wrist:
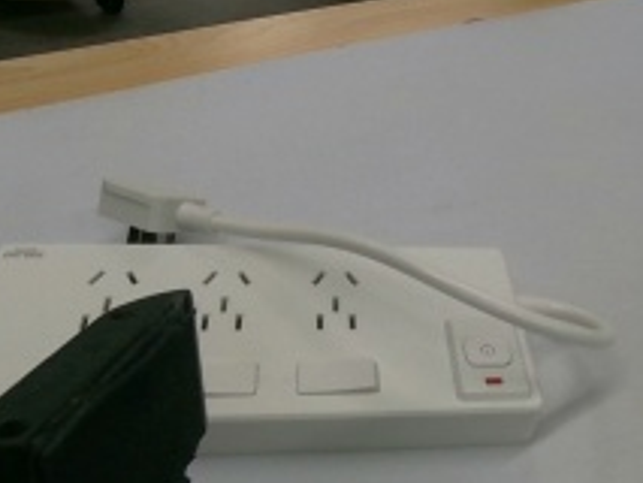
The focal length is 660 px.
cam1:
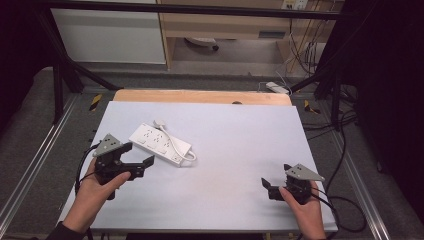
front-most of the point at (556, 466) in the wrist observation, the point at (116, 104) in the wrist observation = the point at (556, 466) in the wrist observation
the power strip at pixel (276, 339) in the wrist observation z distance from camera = 0.254 meters
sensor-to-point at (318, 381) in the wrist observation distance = 0.239 meters
